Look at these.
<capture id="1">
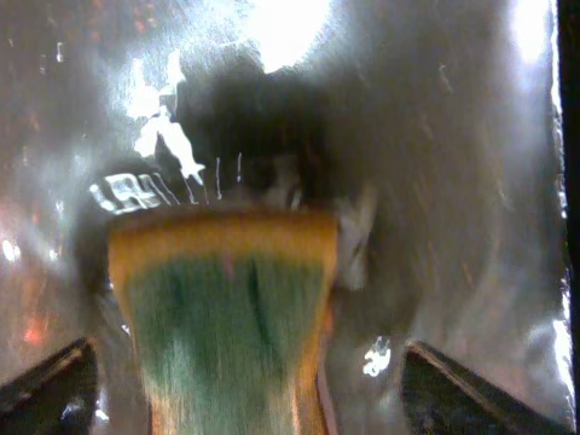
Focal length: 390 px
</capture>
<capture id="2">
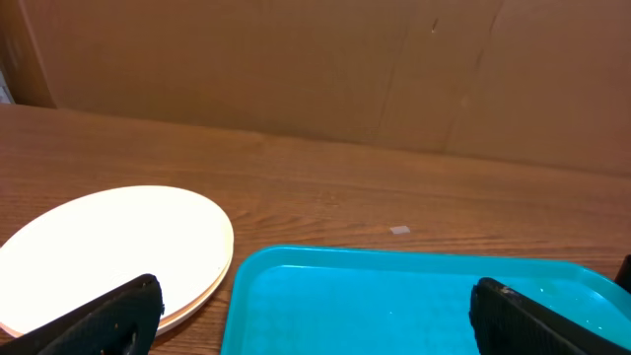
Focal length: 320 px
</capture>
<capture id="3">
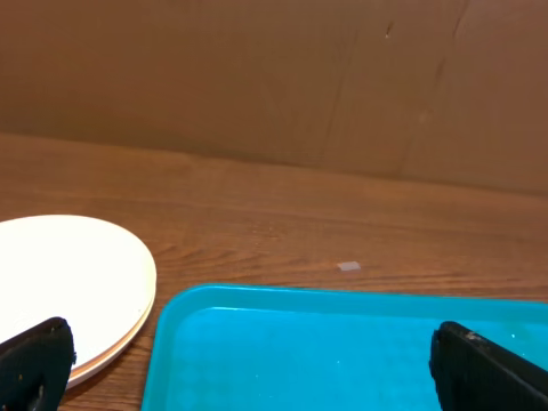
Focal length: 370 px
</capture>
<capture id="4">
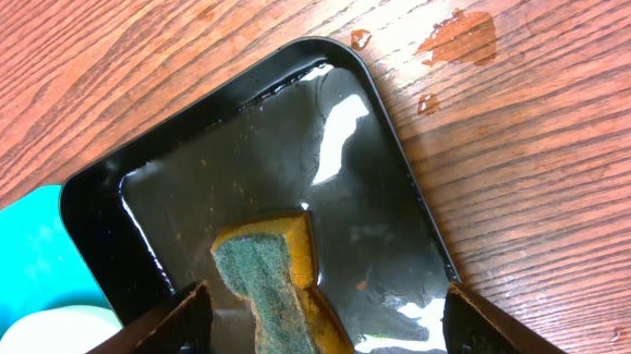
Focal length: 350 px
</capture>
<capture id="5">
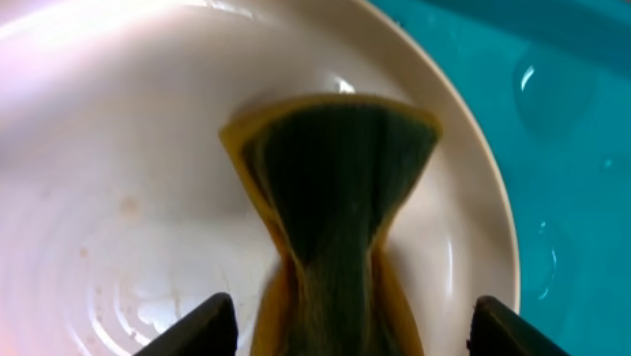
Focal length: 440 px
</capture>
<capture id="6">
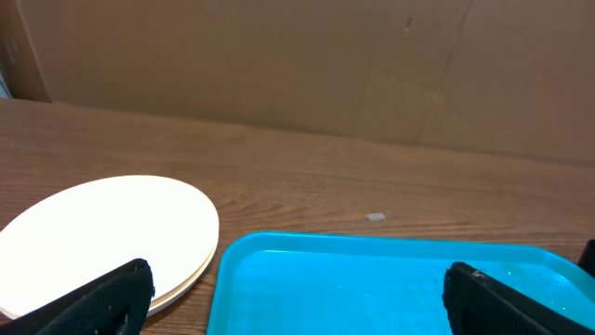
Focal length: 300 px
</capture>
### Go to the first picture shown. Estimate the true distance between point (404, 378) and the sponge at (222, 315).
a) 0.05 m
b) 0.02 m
a) 0.05 m

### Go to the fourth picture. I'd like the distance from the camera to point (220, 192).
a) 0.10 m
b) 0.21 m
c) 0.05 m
b) 0.21 m

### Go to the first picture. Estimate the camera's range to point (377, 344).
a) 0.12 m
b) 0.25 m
a) 0.12 m

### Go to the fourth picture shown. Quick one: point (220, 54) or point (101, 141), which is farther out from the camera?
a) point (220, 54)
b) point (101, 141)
b) point (101, 141)

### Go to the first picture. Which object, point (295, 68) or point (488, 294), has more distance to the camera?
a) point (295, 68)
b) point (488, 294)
b) point (488, 294)

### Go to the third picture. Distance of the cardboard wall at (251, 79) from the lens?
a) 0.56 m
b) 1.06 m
a) 0.56 m

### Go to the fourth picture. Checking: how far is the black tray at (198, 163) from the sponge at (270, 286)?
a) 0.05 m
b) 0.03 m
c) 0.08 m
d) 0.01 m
c) 0.08 m

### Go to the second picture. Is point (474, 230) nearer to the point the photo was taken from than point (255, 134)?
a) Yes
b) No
a) Yes

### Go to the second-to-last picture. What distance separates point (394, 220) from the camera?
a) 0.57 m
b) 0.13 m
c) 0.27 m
b) 0.13 m

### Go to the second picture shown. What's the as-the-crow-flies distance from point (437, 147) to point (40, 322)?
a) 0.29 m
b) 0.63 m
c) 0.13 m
b) 0.63 m

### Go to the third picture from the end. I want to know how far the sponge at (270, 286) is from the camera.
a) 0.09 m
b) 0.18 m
b) 0.18 m

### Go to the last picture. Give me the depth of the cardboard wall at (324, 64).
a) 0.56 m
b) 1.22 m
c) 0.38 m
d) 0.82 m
a) 0.56 m

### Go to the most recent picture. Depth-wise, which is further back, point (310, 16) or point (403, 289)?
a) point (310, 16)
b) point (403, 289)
a) point (310, 16)

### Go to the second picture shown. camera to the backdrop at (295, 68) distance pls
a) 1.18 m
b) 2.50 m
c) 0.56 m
c) 0.56 m

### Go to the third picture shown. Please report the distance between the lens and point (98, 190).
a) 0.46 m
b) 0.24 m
a) 0.46 m

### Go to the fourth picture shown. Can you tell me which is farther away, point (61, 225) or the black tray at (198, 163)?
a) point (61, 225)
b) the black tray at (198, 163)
a) point (61, 225)

